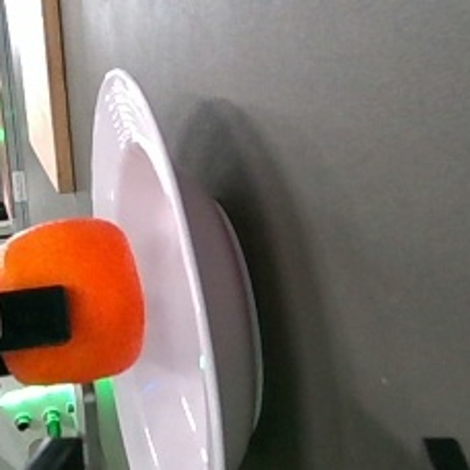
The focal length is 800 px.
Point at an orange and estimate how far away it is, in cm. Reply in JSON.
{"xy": [75, 301], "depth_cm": 32.9}
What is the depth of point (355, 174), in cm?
21.6
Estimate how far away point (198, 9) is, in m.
0.33
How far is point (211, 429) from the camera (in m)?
0.25
